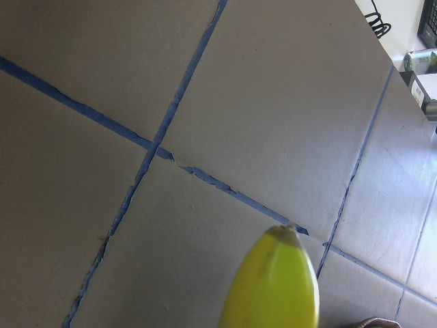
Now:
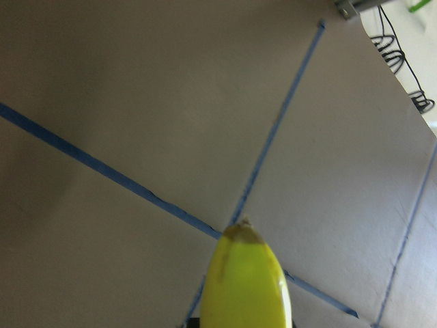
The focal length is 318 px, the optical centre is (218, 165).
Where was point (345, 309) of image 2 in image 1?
[295, 227]
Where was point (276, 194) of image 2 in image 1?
[213, 103]
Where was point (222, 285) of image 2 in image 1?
moved
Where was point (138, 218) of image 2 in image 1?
[45, 118]
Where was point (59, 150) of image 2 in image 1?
out of view
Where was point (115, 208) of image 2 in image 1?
[13, 105]
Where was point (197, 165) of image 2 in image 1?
[114, 62]
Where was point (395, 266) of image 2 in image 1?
[347, 187]
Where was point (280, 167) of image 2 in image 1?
[216, 74]
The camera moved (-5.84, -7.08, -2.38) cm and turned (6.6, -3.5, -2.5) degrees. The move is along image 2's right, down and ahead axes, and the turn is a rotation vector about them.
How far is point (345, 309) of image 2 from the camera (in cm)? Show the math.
In image 1: (295, 227)
Lens distortion: small
Corrected for the turn = (295, 227) rotated by (-6.6, 3.5, 2.5) degrees = (315, 271)
Shift in y = 271 - 309 = -38 px
Pixels from centre = 271 - 165 = 106 px
Depth = (focal length * move down - pixels from centre * move ahead) / shift = (318 * (-7.08) - 106 * (-2.38)) / (-38) = (-2251.44 - (-252.28)) / (-38) = -1999.16 / (-38) = 52.6 cm
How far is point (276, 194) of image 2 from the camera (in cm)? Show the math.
In image 1: (213, 103)
Lens distortion: small
Corrected for the turn = (213, 103) rotated by (-6.6, 3.5, 2.5) degrees = (234, 141)
Shift in y = 141 - 194 = -53 px
Pixels from centre = 141 - 165 = -24 px
Depth = (focal length * move down - pixels from centre * move ahead) / shift = (318 * (-7.08) - (-24) * (-2.38)) / (-53) = (-2251.44 - 57.12) / (-53) = -2308.56 / (-53) = 43.6 cm
